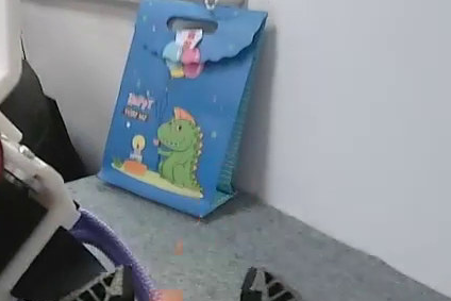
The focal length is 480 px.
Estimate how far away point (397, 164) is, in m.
0.480
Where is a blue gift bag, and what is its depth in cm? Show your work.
Pixel: (182, 107)
Opposite edges: (161, 203), (206, 7)
Size in pixels = sqrt((206 - 161)**2 + (203 - 7)**2) = 201 px
True size ~ 24.1 cm
Depth = focal length * true size / size in pixels = 480 * 24.1 / 201 = 57.6 cm
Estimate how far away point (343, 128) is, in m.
0.513
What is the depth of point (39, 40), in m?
0.939
